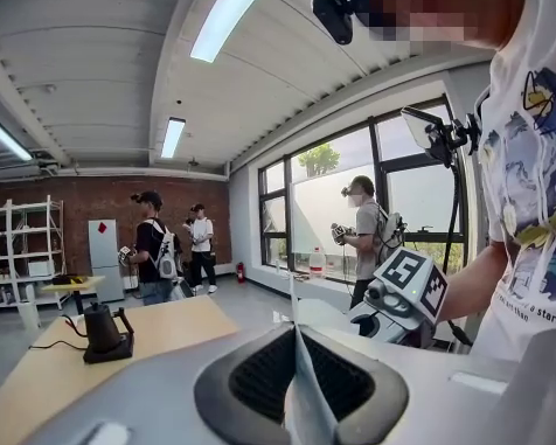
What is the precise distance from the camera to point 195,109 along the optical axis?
2.17m

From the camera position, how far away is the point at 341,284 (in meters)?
2.22

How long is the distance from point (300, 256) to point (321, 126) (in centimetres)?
210.8

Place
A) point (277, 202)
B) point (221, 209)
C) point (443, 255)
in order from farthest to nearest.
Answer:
point (221, 209) > point (277, 202) > point (443, 255)

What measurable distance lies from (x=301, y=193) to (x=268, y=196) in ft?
3.17

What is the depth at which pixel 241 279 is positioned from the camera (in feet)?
12.90

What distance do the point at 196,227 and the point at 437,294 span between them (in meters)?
3.78

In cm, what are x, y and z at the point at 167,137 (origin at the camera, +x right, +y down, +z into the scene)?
(-153.6, -120.2, 217.8)

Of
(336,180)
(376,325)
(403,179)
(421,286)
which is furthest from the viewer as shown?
(336,180)

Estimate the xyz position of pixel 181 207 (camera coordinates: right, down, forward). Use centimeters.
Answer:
(-225.4, -38.3, 392.5)

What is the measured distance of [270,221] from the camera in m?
3.82

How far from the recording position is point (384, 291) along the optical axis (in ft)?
0.68

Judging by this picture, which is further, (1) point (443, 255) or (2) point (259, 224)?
(2) point (259, 224)

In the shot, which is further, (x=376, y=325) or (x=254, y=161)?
(x=254, y=161)

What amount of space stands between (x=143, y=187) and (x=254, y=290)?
10.655 ft

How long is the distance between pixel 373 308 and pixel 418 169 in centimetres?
209.9

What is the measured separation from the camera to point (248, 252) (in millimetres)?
3913

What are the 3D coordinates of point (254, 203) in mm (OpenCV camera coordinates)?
(-533, -419, 3924)

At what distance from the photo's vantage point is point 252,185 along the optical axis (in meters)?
3.92

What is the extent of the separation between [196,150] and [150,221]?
2596mm

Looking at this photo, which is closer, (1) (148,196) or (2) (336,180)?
(1) (148,196)

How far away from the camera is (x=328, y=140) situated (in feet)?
8.35

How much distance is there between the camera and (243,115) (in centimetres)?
246.4
